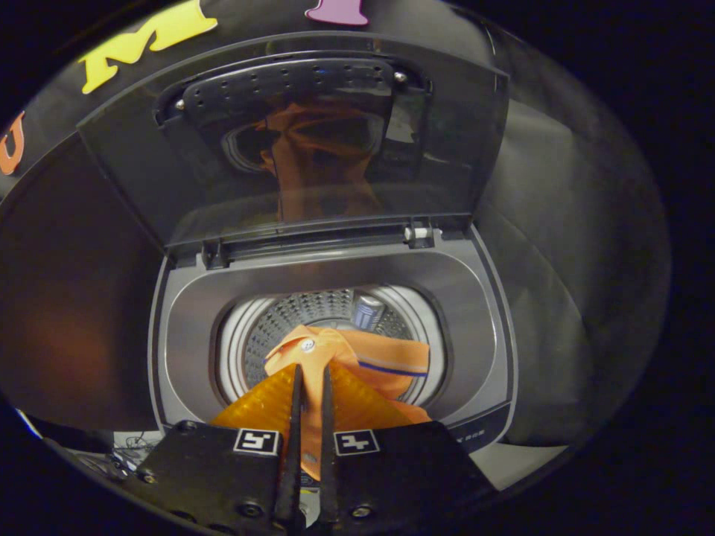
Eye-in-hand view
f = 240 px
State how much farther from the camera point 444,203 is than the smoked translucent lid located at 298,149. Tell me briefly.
Roughly 0.076 m.

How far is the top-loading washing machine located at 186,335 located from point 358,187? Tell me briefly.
Around 0.258 m, point to point.

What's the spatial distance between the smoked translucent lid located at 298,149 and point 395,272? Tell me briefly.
Best guess: 0.181 m.

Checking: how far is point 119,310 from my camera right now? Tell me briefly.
I'd estimate 0.155 m.

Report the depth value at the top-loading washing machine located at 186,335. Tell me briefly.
About 0.218 m.

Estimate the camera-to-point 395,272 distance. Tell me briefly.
I'd estimate 0.276 m.

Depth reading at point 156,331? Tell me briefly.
Approximately 0.182 m.

